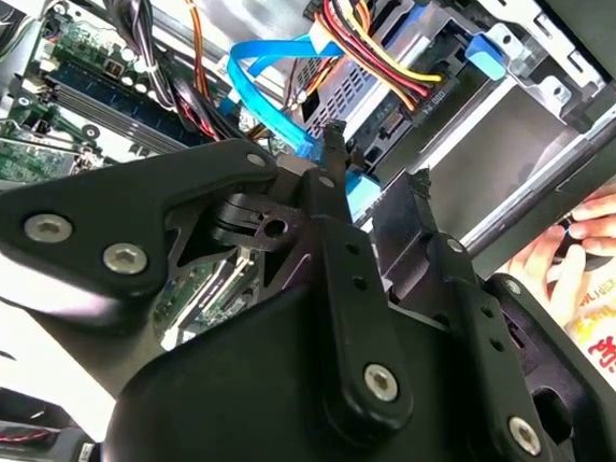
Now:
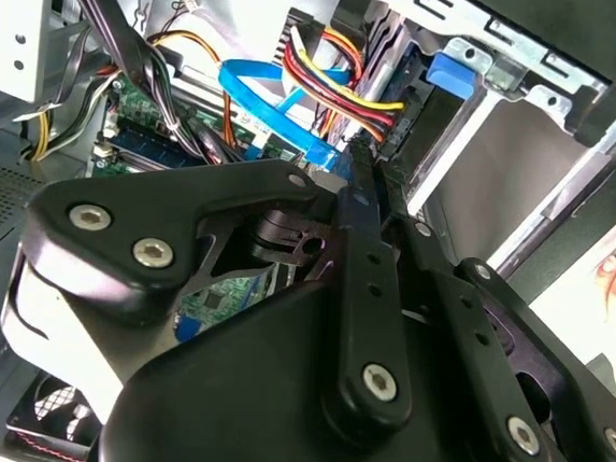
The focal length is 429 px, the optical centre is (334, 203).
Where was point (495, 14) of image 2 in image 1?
[545, 9]
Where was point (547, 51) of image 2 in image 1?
[574, 48]
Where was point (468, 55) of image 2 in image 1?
[505, 40]
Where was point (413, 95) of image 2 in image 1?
[446, 70]
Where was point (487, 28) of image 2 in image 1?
[535, 20]
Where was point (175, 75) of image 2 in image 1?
hidden
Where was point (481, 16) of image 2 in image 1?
[534, 9]
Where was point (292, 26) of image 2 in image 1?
out of view
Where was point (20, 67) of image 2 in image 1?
out of view
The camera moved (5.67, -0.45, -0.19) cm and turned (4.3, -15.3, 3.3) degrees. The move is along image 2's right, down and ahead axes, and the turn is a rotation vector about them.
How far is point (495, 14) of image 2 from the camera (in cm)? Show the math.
Same point in image 1: (545, 9)
Lens distortion: small
Corrected for the turn = (545, 9) rotated by (-4.3, 15.3, -3.3) degrees = (688, -2)
Shift in x = 688 - 495 = 193 px
Pixels from centre = 688 - 334 = 354 px
Depth = (focal length * move right - pixels from centre * move ahead) / shift = (429 * 5.67 - 354 * (-0.19)) / 193 = (2432.43 - (-67.26)) / 193 = 2499.69 / 193 = 13.0 cm
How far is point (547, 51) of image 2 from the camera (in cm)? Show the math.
Same point in image 1: (574, 48)
Lens distortion: small
Corrected for the turn = (574, 48) rotated by (-4.3, 15.3, -3.3) degrees = (734, 35)
Shift in x = 734 - 547 = 187 px
Pixels from centre = 734 - 334 = 400 px
Depth = (focal length * move right - pixels from centre * move ahead) / shift = (429 * 5.67 - 400 * (-0.19)) / 187 = (2432.43 - (-76)) / 187 = 2508.43 / 187 = 13.4 cm
